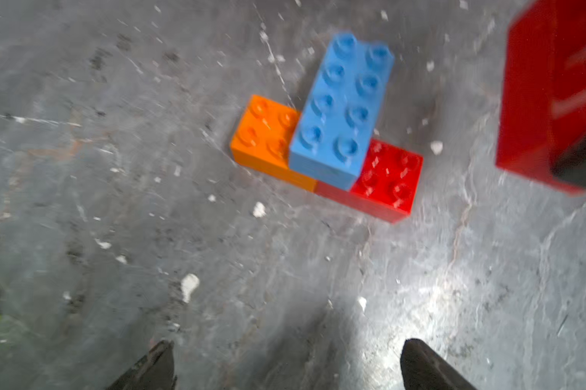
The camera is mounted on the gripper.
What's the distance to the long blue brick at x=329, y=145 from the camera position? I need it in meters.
Roughly 0.113 meters.

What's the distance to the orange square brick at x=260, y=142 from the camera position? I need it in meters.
Roughly 0.133 meters.

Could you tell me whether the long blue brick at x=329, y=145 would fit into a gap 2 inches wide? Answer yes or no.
Yes.

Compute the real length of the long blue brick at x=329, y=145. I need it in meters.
Roughly 0.067 meters.

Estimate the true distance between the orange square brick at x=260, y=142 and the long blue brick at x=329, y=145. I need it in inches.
Roughly 1.5 inches.

